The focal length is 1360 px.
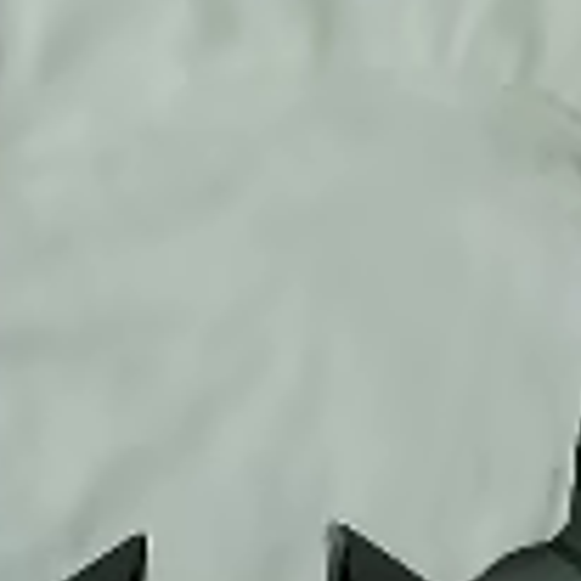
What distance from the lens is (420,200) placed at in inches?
13.48

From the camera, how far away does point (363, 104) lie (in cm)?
31.7

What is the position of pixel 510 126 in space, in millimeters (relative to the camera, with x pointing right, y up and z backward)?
(58, 43, -362)

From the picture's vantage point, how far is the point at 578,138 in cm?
38.8

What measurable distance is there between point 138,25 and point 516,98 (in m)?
0.132

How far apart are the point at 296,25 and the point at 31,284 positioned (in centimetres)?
8.1

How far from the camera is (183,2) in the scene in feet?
0.879

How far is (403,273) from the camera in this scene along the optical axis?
1.136 ft

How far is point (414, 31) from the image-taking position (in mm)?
321

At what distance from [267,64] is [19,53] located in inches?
2.55

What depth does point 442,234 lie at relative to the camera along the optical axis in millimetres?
354

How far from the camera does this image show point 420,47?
32.5 centimetres

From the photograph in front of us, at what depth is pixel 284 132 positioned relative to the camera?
30.3 cm

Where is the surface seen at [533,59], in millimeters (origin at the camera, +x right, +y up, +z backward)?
(63, 60, -358)

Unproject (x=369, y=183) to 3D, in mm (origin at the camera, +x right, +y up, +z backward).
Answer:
(19, 25, -326)
